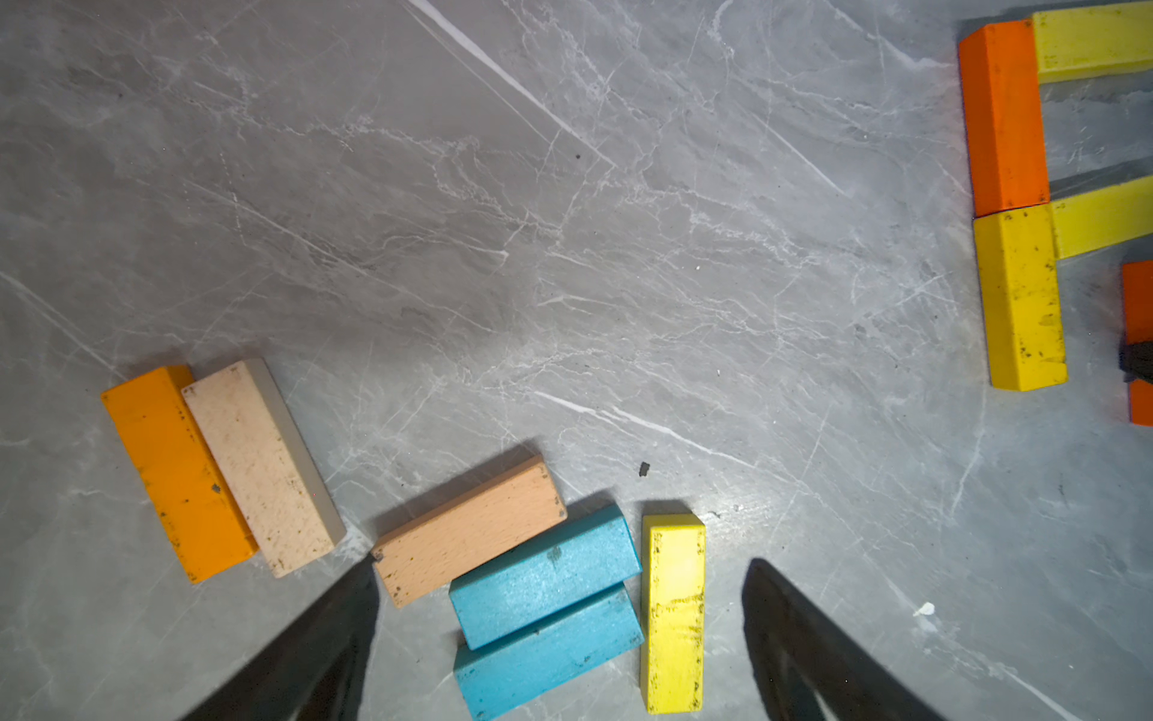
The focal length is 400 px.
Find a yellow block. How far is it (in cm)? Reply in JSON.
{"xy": [674, 612], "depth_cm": 20.2}
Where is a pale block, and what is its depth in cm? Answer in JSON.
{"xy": [267, 471], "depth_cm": 17.8}
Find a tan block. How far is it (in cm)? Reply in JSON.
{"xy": [468, 530], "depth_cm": 18.8}
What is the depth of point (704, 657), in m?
0.220
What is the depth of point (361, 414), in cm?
19.5
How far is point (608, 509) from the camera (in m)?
0.205
